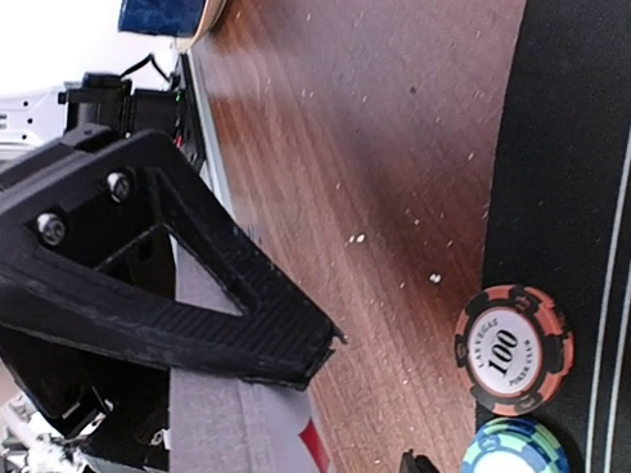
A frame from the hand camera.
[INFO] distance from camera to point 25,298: 74 millimetres
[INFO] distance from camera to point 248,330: 78 millimetres
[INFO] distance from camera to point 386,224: 187 millimetres
